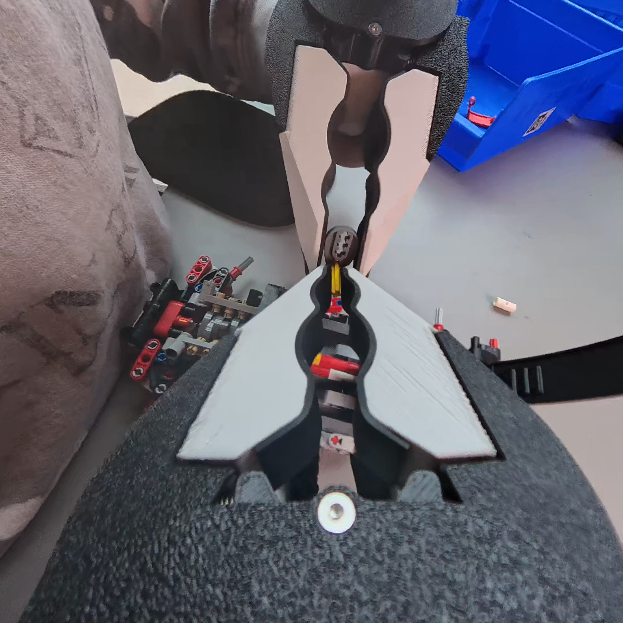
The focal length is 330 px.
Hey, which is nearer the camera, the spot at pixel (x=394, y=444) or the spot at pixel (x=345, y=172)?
spot at pixel (x=394, y=444)

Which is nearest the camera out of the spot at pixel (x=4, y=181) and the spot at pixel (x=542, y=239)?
spot at pixel (x=4, y=181)

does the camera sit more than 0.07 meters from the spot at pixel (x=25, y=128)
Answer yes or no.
yes

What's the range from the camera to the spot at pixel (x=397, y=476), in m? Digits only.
0.07

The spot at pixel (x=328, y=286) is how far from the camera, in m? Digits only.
0.12

